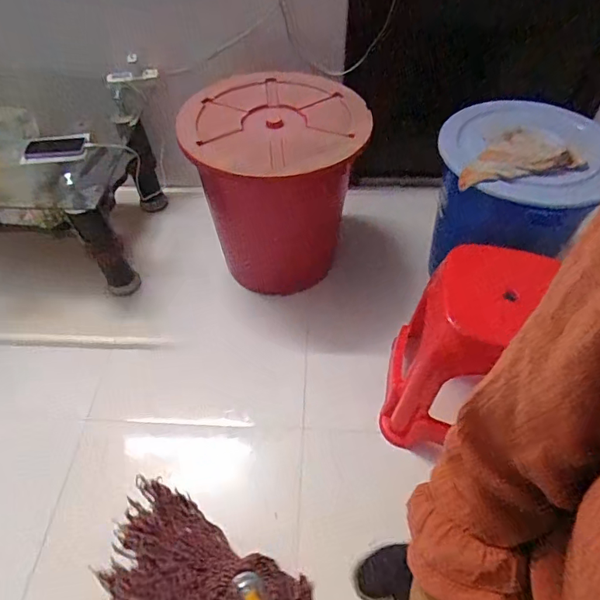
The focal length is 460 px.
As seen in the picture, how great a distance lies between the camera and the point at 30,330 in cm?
144.9

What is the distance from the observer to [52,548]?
1152 mm

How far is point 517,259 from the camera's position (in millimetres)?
1031

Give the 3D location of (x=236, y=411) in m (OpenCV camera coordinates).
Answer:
(-0.192, 0.337, 1.395)

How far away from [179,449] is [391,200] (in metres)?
1.27

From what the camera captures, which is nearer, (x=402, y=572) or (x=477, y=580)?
(x=477, y=580)

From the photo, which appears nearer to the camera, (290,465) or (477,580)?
(477,580)

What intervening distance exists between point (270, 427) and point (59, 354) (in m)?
0.69

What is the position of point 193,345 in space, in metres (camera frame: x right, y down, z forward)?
(-0.349, 0.150, 1.506)

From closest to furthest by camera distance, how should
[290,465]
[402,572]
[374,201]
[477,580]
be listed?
[477,580], [402,572], [290,465], [374,201]

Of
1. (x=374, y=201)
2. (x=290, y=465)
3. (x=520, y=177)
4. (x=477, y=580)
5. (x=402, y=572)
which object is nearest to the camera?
(x=477, y=580)

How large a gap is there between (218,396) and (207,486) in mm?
264

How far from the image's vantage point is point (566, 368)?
0.22m

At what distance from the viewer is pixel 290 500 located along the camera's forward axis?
4.253 feet

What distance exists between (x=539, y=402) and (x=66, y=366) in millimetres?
1460

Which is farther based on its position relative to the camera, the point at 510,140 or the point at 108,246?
the point at 108,246

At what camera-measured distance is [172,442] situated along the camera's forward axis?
1286 millimetres

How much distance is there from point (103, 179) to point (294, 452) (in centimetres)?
107.5

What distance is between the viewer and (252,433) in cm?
136.2

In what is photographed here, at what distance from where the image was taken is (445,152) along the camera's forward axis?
1.35 metres

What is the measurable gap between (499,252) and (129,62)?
123.2 cm

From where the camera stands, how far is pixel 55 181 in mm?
1312

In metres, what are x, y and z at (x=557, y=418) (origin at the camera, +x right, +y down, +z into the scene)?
(0.131, 0.060, 0.236)
